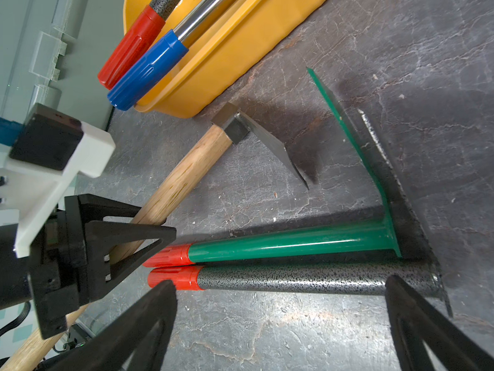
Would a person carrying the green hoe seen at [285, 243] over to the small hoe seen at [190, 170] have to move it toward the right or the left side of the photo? left
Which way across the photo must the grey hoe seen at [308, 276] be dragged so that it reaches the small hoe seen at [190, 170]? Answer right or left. left
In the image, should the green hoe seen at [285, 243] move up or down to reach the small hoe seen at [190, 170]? up
